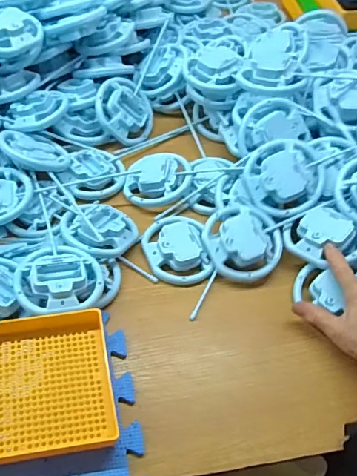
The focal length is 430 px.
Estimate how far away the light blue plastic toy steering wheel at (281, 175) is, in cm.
58.0
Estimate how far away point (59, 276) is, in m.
0.50
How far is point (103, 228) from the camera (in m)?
0.56
